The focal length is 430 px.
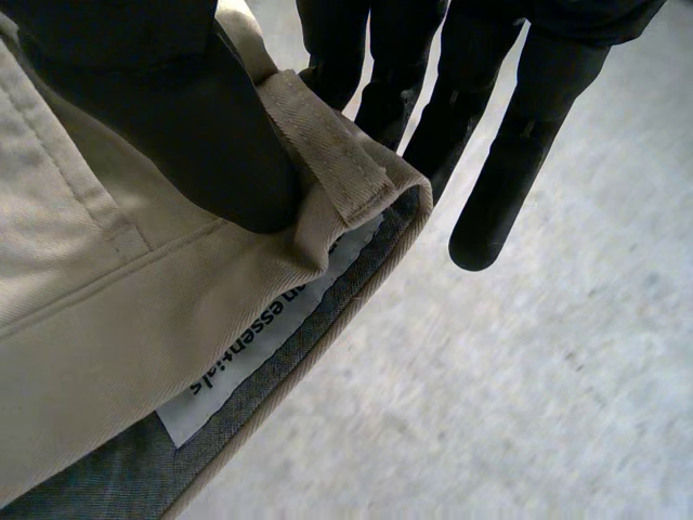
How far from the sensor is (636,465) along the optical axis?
2.224 ft

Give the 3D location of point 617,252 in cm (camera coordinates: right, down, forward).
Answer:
(52.3, -0.7, 80.5)

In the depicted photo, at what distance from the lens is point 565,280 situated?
78.7cm

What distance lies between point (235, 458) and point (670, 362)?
758mm

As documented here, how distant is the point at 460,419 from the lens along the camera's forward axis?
702mm

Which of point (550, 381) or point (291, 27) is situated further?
point (291, 27)

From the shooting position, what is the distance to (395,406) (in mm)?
708

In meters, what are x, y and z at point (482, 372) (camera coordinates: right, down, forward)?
(0.239, 0.198, 0.729)

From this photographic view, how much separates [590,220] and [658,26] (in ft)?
1.882

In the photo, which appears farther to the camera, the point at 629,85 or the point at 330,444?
the point at 629,85

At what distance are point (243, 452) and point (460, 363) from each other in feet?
1.278

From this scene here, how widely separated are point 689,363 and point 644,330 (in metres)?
0.085

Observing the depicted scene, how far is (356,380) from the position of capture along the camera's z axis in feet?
2.371

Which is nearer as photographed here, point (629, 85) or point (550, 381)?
point (550, 381)

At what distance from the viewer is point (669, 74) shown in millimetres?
957

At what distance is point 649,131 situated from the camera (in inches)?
35.48

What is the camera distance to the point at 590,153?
2.894ft

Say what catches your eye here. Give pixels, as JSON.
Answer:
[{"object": "waistband", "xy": [336, 161]}]
